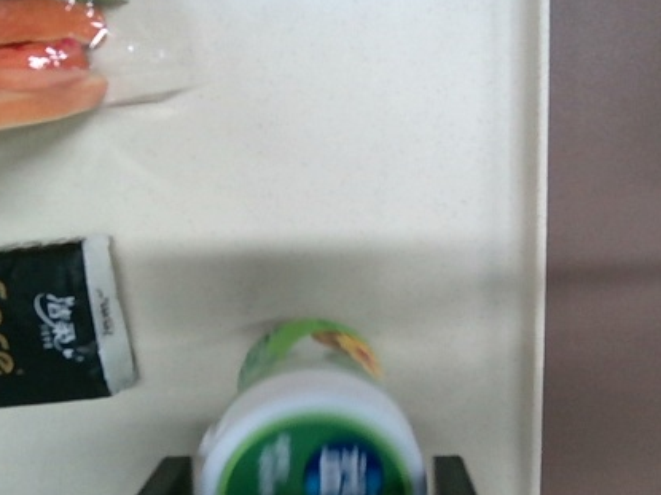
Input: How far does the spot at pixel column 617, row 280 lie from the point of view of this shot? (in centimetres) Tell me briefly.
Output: Approximately 22 cm.
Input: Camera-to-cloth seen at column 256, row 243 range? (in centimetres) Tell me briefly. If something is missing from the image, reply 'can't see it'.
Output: can't see it
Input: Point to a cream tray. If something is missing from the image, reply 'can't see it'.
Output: column 365, row 75
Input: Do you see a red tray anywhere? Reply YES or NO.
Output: NO
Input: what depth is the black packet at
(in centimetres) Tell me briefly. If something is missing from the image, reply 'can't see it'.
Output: It's 20 cm away.
